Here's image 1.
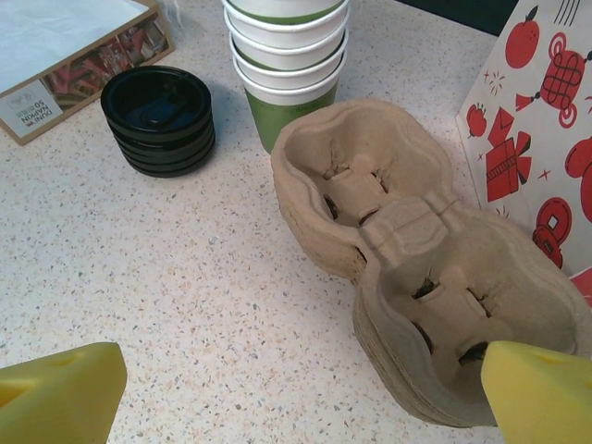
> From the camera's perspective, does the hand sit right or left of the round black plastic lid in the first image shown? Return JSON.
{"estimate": "right"}
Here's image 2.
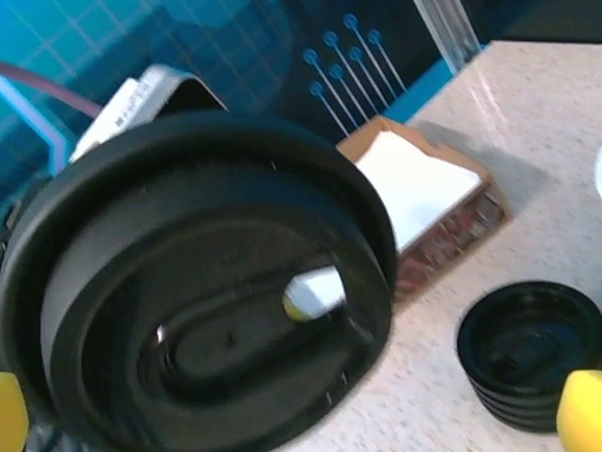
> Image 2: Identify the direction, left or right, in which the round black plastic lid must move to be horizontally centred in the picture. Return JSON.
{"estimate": "left"}
